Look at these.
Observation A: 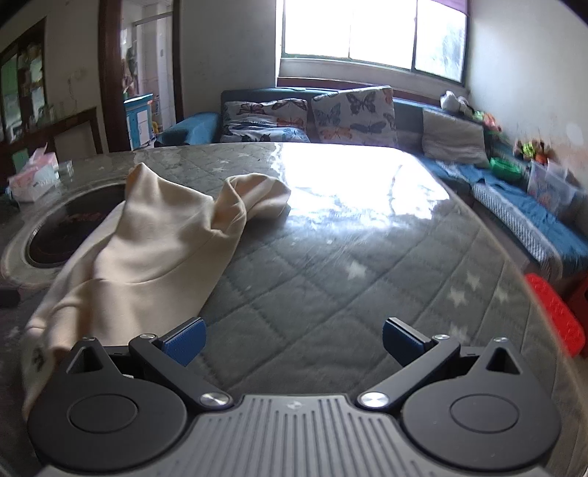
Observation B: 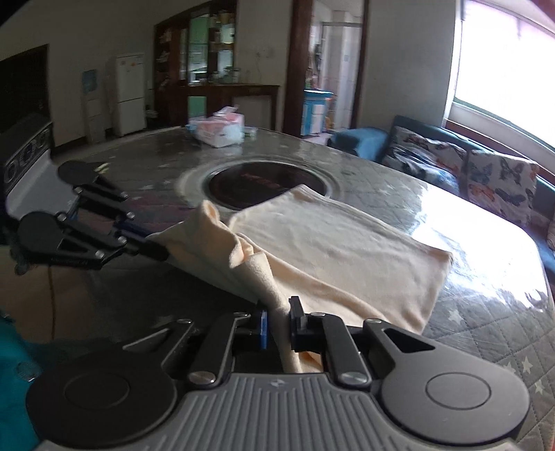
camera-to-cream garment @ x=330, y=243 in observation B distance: 0.32 m
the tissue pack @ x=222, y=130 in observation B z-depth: 0.62 m
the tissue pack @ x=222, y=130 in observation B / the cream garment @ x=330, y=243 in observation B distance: 0.47 m
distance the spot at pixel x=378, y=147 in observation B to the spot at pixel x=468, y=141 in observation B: 0.75 m
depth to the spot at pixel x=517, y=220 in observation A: 1.03 m
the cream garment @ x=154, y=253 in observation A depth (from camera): 0.20 m
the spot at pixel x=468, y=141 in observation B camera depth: 1.43 m
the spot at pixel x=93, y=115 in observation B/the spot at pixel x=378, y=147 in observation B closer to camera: The spot at pixel x=378, y=147 in observation B
